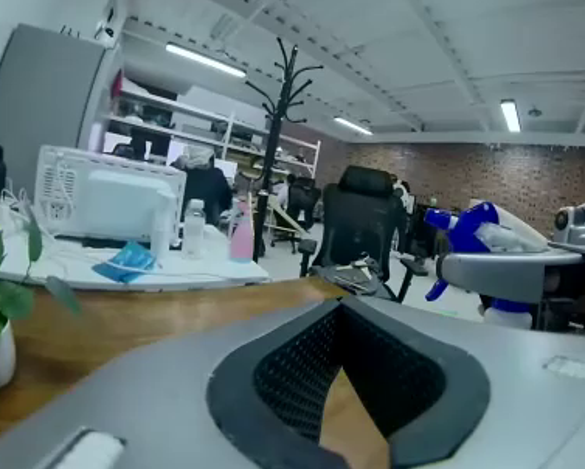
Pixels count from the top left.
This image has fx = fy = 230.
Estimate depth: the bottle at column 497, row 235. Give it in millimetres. 146 millimetres.
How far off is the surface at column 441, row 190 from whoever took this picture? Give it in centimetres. 351.7 centimetres.
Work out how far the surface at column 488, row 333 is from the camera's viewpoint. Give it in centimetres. 6.0 centimetres.
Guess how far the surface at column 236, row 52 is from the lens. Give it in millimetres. 2638 millimetres.
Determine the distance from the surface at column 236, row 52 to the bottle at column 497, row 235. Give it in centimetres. 366.2 centimetres.
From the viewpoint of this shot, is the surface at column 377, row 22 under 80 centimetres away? No.
